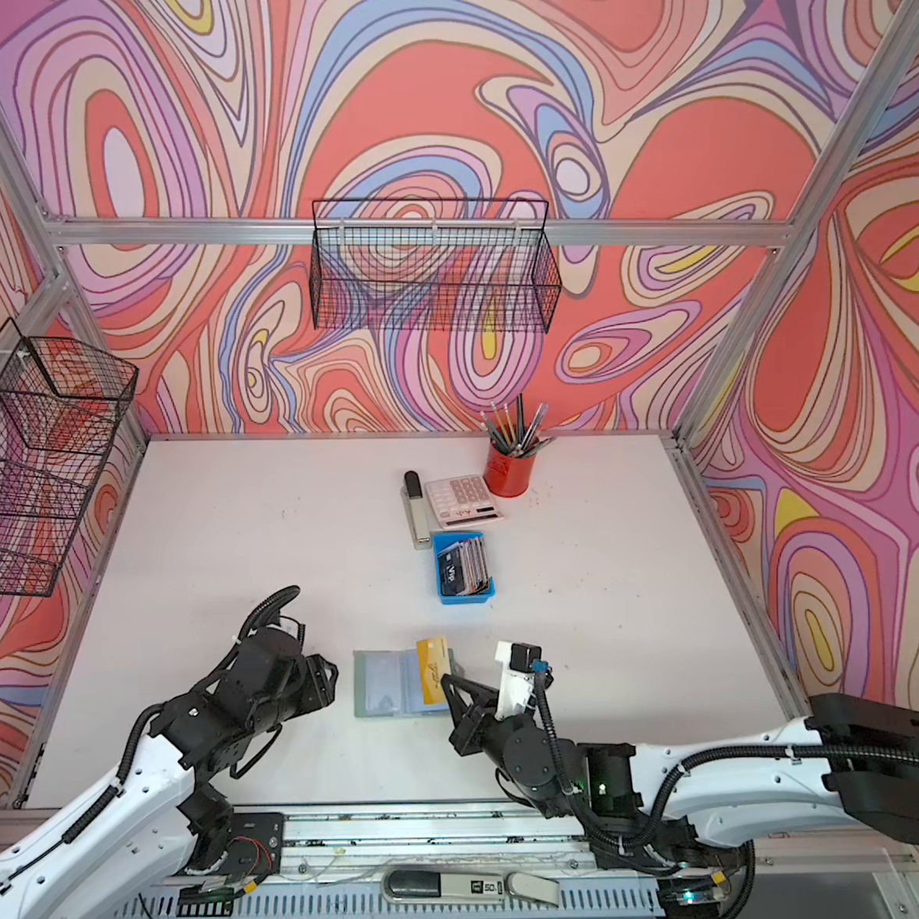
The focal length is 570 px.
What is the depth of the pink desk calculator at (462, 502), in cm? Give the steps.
Edges: (432, 506), (492, 497)
Physical size ≈ 12.0 cm
Apparent size = √((492 - 432)² + (506 - 497)²) = 61 px
Distance from the camera = focal length × physical size / apparent size = 570 × 12.0 / 61 = 112.1 cm
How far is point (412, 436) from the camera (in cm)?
128.1
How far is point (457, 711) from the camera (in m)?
0.73
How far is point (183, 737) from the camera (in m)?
0.56
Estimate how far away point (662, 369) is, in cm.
117.1
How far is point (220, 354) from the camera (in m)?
1.13
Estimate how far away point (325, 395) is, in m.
1.21
